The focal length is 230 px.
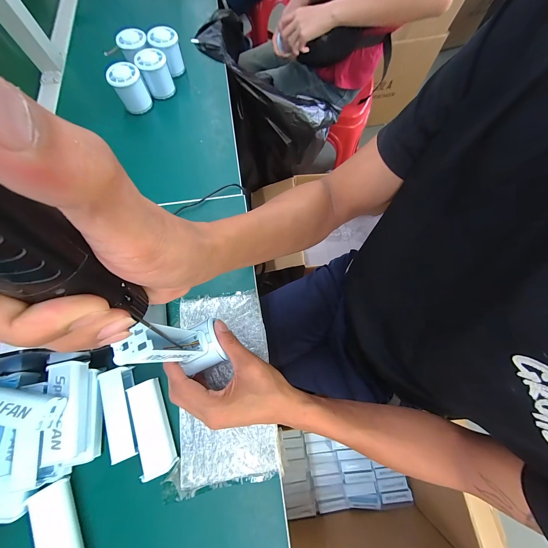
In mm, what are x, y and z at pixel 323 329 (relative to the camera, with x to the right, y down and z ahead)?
(97, 107, 450)

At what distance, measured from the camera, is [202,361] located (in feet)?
0.899

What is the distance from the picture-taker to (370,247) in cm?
33.8

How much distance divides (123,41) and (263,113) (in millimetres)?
317

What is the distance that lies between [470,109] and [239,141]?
64.2 cm

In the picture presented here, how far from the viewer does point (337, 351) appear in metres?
0.452

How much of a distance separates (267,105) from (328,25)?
0.718ft

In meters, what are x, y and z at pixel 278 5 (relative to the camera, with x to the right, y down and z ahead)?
(0.023, -1.470, 1.269)

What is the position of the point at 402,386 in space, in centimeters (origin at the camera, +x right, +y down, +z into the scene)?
(20.2, 17.7, 36.6)

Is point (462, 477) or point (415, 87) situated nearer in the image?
point (462, 477)

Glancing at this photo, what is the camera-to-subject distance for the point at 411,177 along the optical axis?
235mm

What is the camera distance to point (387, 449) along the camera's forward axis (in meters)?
0.278

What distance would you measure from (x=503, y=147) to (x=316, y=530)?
3.360 ft

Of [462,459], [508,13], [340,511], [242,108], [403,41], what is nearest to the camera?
[508,13]

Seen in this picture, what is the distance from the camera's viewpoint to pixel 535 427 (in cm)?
17.9

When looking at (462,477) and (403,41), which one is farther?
(403,41)

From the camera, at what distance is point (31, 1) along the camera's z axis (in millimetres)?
1320

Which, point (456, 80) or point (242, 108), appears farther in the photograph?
point (242, 108)

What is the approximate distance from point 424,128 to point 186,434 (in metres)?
0.422

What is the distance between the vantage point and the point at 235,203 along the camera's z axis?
1.345 feet

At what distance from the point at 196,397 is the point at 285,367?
0.810 ft

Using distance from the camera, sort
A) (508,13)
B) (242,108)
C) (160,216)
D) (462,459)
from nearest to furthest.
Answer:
(160,216) < (508,13) < (462,459) < (242,108)

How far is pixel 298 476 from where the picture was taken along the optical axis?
32.10 inches
